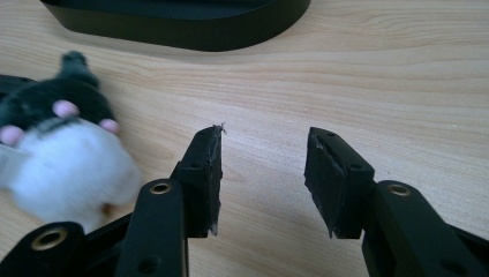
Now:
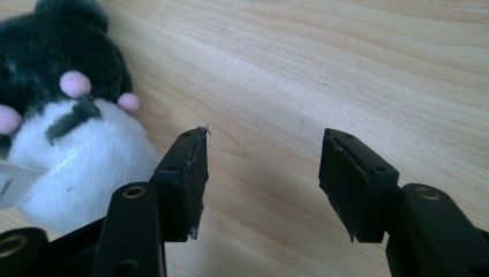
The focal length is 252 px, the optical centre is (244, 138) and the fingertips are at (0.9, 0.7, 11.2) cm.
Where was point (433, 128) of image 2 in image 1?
[415, 131]
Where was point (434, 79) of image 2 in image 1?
[404, 91]
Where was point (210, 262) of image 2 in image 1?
out of view
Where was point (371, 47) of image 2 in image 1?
[341, 78]
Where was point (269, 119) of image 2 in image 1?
[259, 146]
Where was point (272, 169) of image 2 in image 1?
[267, 189]
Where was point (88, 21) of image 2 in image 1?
[83, 81]
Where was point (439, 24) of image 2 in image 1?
[396, 51]
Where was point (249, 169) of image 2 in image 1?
[245, 192]
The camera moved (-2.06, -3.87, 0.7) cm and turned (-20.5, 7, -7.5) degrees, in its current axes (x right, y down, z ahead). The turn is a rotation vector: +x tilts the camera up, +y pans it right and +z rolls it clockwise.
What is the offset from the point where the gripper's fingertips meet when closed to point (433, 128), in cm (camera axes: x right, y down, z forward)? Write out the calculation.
Same point in image 1: (415, 131)
Lens distortion: small
Without the rotation = (415, 131) rotated by (20.5, -7, 7.5) degrees = (387, 61)
Parallax in y = 61 - 128 = -67 px
Pixels from centre = 61 - 138 = -77 px
Depth = (focal length · move down - pixels from centre · move ahead) / parallax = (252 · (-3.87) - (-77) · 0.7) / (-67) = (-975.24 - (-53.9)) / (-67) = -921.34 / (-67) = 13.8 cm
Right of the camera = (x - centre x) · depth / focal length = (433 - 244) · 13.8 / 252 = 10.4 cm
Down from the camera = (y - centre y) · depth / focal length = (128 - 138) · 13.8 / 252 = -0.5 cm
Offset = (right, down, depth) - fingertips = (10.4, -0.5, 13.8) - (0.9, 0.7, 11.2) = (9.5, -1.2, 2.6) cm
Between the fingers? no
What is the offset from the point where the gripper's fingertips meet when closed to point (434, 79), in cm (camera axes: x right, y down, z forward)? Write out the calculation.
Same point in image 1: (404, 91)
Lens distortion: small
Without the rotation = (404, 91) rotated by (20.5, -7, 7.5) degrees = (391, 16)
Parallax in y = 16 - 79 = -63 px
Pixels from centre = 16 - 138 = -122 px
Depth = (focal length · move down - pixels from centre · move ahead) / parallax = (252 · (-3.87) - (-122) · 0.7) / (-63) = (-975.24 - (-85.4)) / (-63) = -889.84 / (-63) = 14.1 cm
Right of the camera ≈ 10.8 cm
Down from the camera ≈ -3.4 cm
Offset = (right, down, depth) - fingertips = (10.8, -3.4, 14.1) - (0.9, 0.7, 11.2) = (9.9, -4.1, 2.9) cm
Between the fingers? no
